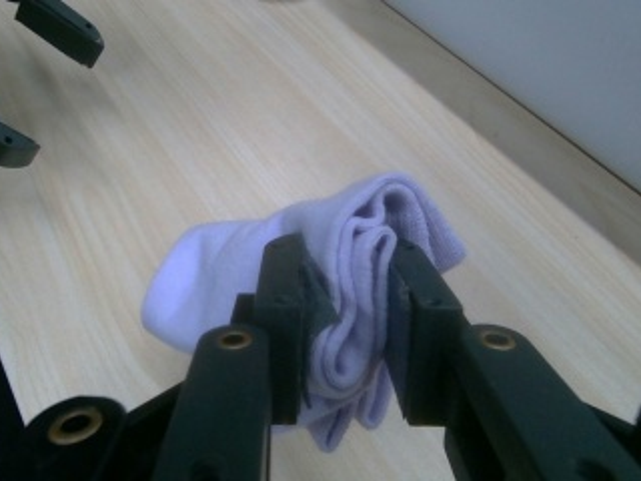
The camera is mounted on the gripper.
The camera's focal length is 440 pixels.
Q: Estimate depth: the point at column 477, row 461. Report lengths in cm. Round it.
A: About 6 centimetres from the camera.
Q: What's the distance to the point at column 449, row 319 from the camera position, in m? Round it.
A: It's about 0.07 metres away.
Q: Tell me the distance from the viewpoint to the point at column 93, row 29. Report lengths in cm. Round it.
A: It's 22 centimetres away.
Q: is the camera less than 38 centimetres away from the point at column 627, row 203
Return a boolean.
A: True
